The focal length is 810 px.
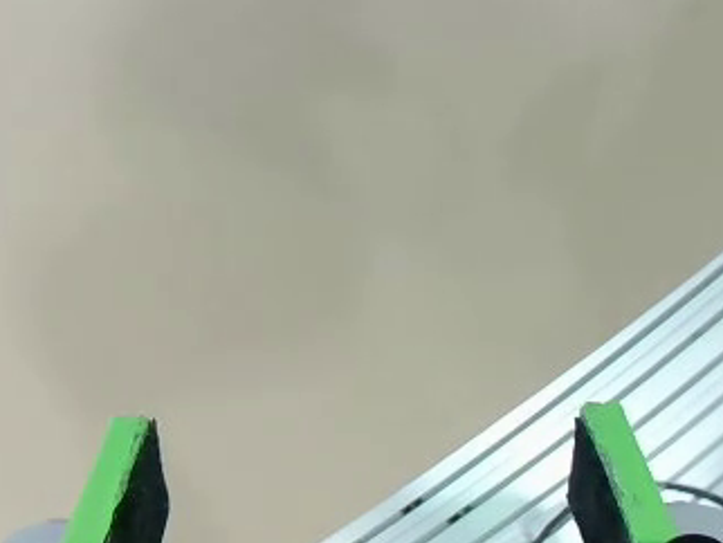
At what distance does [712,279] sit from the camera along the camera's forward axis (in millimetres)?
630

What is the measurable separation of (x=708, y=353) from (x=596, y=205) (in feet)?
0.740

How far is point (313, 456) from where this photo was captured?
51.7cm

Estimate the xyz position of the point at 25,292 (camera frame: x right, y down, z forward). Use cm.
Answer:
(-22.6, 1.7, 52.1)

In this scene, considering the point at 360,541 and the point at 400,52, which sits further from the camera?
the point at 360,541

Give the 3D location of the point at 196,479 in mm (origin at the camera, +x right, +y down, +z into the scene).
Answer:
(-109, 138, 523)

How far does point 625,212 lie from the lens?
19.55 inches

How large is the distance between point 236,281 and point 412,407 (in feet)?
0.446

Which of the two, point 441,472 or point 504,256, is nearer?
point 504,256

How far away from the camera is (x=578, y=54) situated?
1.611 feet

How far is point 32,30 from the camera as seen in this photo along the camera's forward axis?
0.509 m

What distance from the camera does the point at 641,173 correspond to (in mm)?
494

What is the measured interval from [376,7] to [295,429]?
273 millimetres

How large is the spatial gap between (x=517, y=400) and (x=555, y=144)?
163 millimetres

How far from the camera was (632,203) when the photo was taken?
496 millimetres

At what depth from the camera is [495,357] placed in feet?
1.664

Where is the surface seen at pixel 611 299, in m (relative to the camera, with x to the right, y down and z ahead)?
(0.158, 0.019, 0.501)

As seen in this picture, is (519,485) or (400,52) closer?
(400,52)

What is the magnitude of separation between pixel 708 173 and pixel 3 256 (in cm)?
47.1

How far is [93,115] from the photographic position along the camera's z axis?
511 millimetres

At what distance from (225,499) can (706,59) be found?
0.427m
